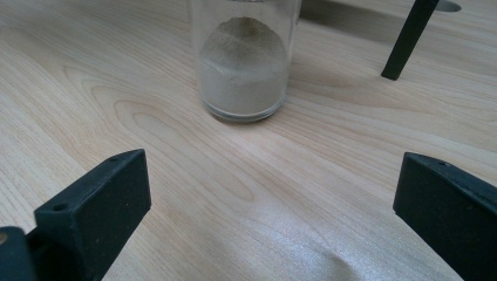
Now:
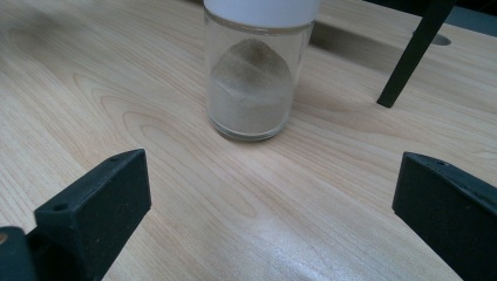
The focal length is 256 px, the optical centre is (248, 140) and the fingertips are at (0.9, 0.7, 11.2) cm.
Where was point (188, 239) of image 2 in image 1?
[182, 226]
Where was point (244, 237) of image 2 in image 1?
[241, 221]
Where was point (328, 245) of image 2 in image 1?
[332, 225]
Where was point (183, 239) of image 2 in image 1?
[177, 226]
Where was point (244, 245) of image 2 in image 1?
[241, 229]
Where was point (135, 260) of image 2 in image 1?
[128, 250]
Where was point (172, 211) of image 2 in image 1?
[166, 198]
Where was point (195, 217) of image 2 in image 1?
[189, 203]
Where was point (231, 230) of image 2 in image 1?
[227, 214]
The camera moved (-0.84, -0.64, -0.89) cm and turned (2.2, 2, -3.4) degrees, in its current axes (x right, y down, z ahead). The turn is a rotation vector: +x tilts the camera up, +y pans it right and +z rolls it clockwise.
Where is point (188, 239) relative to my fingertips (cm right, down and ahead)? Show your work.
Match in image 1: (182, 226)
Lens distortion: small
With the camera's turn undone = (182, 226) rotated by (-2.2, -2, 3.4) degrees = (166, 234)
Disparity in x = 166 − 188 = -22 px
Pixels from centre = 166 − 248 = -82 px
Depth = (focal length × move right − pixels from centre × move ahead) ÷ disparity = (256 × (-0.84) − (-82) × (-0.89)) ÷ (-22) = (-215.04 − 72.98) ÷ (-22) = -288.02 ÷ (-22) = 13.1 cm
Right of the camera = (x − centre x) × depth ÷ focal length = (188 − 248) × 13.1 ÷ 256 = -3.1 cm
Down from the camera = (y − centre y) × depth ÷ focal length = (239 − 140) × 13.1 ÷ 256 = 5.1 cm
From the fingertips = (right, down, depth) − fingertips = (-3.1, 5.1, 13.1) − (0.9, 0.7, 11.2) = (-4.0, 4.4, 1.9) cm
Between the fingers? no
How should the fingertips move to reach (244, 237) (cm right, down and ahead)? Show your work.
Match in image 1: (241, 221)
Lens distortion: small
With the camera's turn undone = (241, 221) rotated by (-2.2, -2, 3.4) degrees = (227, 231)
Disparity in x = 227 − 244 = -17 px
Pixels from centre = 227 − 248 = -21 px
Depth = (focal length × move right − pixels from centre × move ahead) ÷ disparity = (256 × (-0.84) − (-21) × (-0.89)) ÷ (-17) = (-215.04 − 18.69) ÷ (-17) = -233.73 ÷ (-17) = 13.7 cm
Right of the camera = (x − centre x) × depth ÷ focal length = (244 − 248) × 13.7 ÷ 256 = -0.2 cm
Down from the camera = (y − centre y) × depth ÷ focal length = (237 − 140) × 13.7 ÷ 256 = 5.2 cm
From the fingertips = (right, down, depth) − fingertips = (-0.2, 5.2, 13.7) − (0.9, 0.7, 11.2) = (-1.1, 4.5, 2.5) cm
Between the fingers? no
